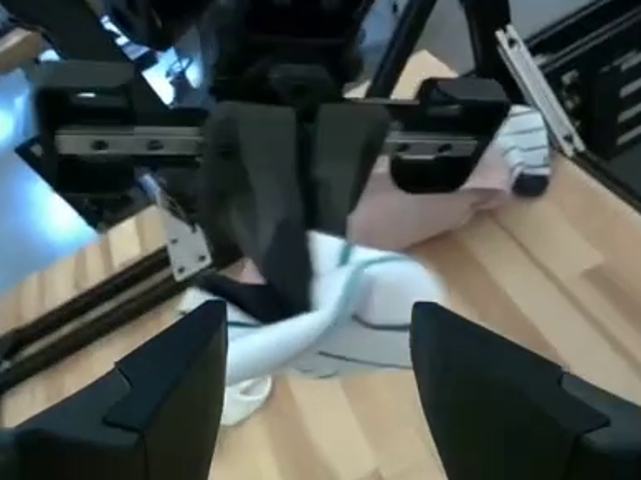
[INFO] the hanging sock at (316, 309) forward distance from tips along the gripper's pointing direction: 1.7 in
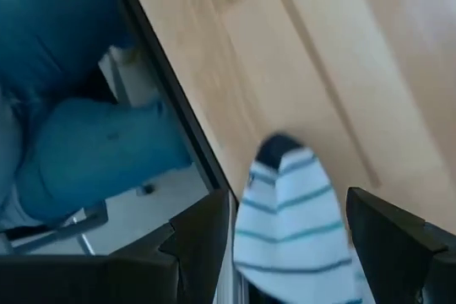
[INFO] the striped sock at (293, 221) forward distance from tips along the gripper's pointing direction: 1.7 in
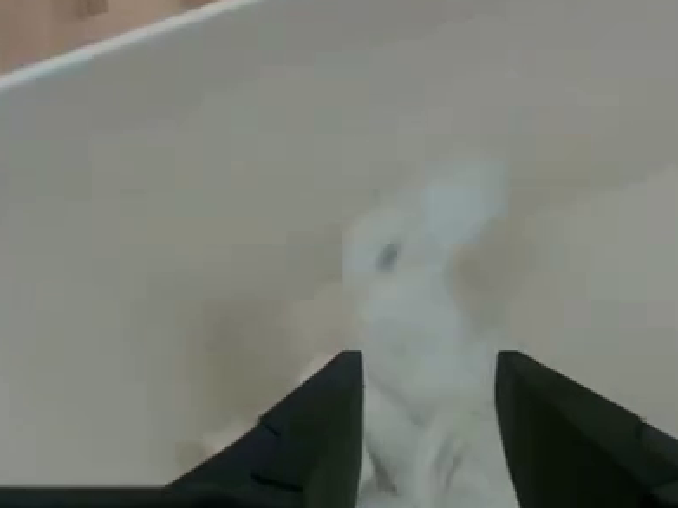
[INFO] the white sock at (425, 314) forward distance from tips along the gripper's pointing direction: 7.2 in
